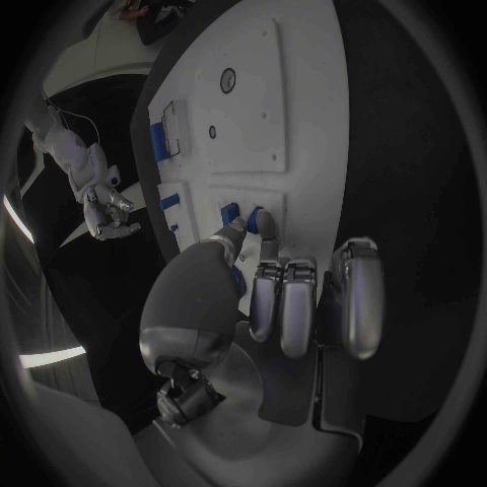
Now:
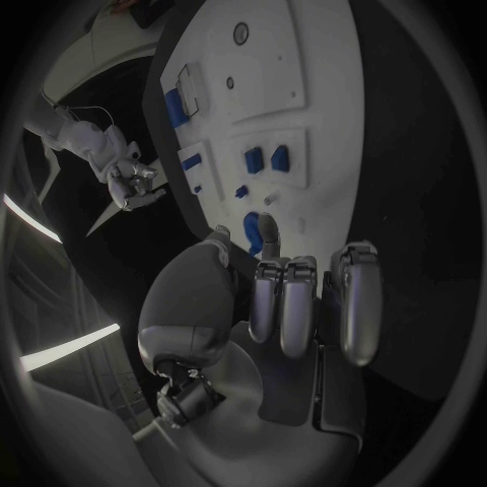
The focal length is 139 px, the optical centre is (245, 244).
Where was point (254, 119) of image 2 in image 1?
[233, 173]
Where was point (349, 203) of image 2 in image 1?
[323, 266]
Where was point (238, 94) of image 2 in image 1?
[220, 146]
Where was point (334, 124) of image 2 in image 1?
[312, 191]
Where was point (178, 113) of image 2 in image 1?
[160, 148]
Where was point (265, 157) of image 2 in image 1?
[241, 215]
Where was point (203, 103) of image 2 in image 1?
[185, 146]
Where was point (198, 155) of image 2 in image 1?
[177, 196]
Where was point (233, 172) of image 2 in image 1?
[210, 222]
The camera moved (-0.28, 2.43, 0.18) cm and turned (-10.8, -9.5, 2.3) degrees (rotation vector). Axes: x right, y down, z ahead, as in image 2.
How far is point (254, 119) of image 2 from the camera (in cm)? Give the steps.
In image 1: (233, 173)
Lens distortion: too large to triangulate
Estimated depth ≈ 14.3 cm
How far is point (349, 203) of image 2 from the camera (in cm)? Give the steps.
In image 1: (323, 266)
Lens distortion: too large to triangulate
Estimated depth ≈ 11.6 cm
